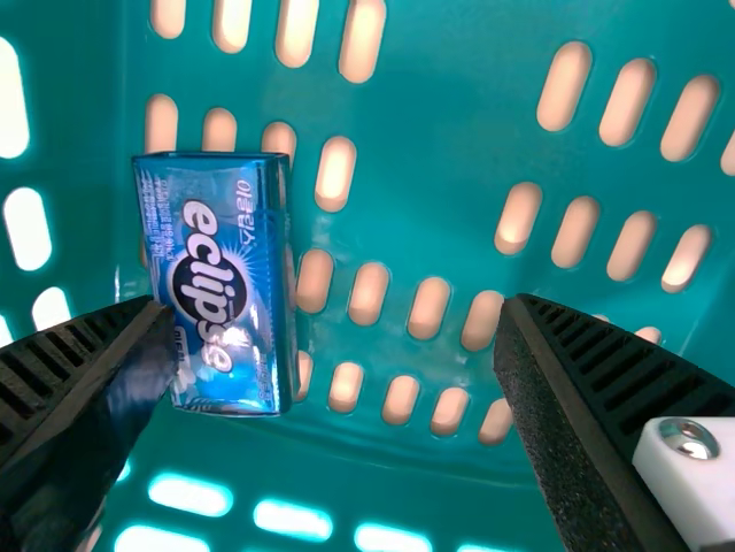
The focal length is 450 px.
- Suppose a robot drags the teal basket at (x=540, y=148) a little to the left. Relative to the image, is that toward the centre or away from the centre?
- Toward the centre
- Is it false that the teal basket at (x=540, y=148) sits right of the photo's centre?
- No
